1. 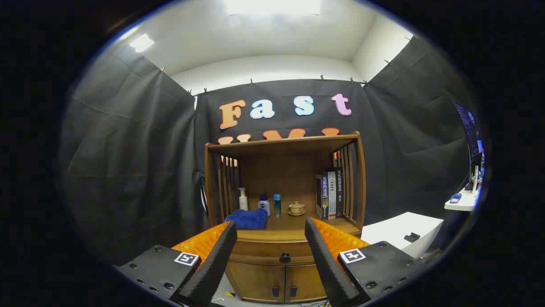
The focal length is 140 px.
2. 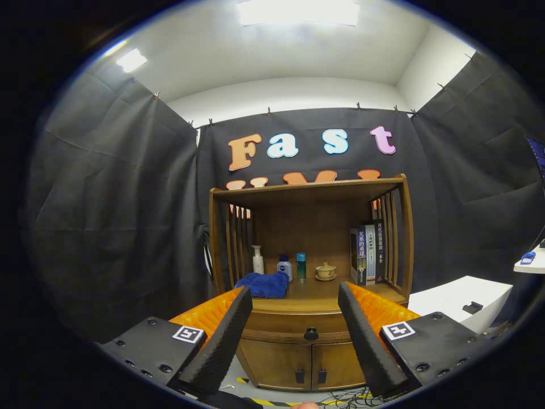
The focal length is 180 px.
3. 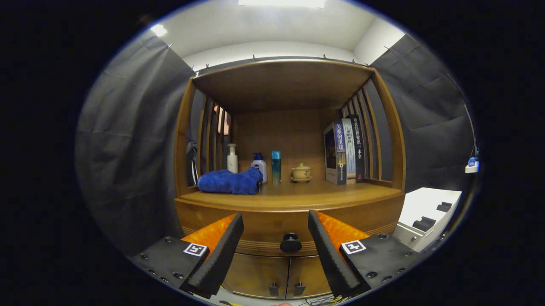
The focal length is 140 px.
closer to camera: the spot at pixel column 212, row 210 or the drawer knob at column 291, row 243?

The drawer knob at column 291, row 243

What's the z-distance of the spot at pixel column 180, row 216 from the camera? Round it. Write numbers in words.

Ten inches

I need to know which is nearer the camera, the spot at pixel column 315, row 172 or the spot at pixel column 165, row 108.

The spot at pixel column 315, row 172

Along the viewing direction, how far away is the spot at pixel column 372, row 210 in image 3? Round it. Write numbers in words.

Eight inches

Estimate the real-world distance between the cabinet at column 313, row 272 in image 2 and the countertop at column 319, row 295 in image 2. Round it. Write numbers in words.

Eight inches

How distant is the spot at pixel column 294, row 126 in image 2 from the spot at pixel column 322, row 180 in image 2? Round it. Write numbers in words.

Twenty-six inches

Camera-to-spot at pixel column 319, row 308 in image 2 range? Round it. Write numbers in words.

Eighteen inches

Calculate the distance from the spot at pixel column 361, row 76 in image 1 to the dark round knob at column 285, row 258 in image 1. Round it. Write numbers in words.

One hundred thirty-four inches

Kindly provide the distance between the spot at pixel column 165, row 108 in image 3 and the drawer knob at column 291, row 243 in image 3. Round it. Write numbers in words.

Fifty inches

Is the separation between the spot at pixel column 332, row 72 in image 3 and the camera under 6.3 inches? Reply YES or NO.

NO

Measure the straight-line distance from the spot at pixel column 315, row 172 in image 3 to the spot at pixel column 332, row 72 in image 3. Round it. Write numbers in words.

Nineteen inches

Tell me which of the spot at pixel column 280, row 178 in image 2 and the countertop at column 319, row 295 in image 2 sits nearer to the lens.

The countertop at column 319, row 295 in image 2

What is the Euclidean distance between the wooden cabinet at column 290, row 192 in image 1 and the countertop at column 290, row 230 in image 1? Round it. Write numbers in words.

Twelve inches

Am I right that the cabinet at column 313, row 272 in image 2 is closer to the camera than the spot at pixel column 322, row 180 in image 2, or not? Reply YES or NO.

YES

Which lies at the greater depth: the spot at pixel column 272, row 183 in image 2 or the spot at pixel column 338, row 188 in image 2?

The spot at pixel column 272, row 183 in image 2

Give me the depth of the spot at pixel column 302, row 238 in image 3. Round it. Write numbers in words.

Nine inches

